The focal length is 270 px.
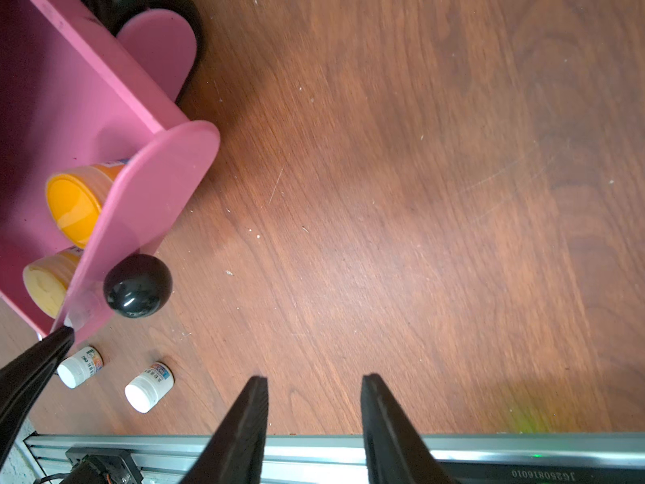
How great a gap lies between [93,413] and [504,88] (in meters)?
0.608

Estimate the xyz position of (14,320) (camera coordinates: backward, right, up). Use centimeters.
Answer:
(-40.6, -46.6, -11.1)

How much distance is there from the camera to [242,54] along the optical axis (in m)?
0.165

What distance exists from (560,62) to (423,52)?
5.8cm

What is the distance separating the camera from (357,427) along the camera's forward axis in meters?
0.228

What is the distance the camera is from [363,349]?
20.2 centimetres

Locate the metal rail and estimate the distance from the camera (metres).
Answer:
[487, 449], 0.189 metres

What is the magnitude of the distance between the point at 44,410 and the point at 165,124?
66.8cm

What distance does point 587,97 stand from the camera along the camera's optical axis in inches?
4.64

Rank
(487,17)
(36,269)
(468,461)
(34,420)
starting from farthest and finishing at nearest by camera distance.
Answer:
(34,420)
(468,461)
(36,269)
(487,17)

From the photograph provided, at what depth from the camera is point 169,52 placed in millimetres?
153

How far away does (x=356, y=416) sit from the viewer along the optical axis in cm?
22.4

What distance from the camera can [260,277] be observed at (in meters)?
0.216

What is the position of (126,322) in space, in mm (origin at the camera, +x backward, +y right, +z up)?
(-306, -222, -84)

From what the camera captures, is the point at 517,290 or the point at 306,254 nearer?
the point at 517,290

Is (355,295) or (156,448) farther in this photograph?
(156,448)

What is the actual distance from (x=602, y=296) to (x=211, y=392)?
32.4 centimetres

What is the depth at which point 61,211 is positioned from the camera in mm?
115
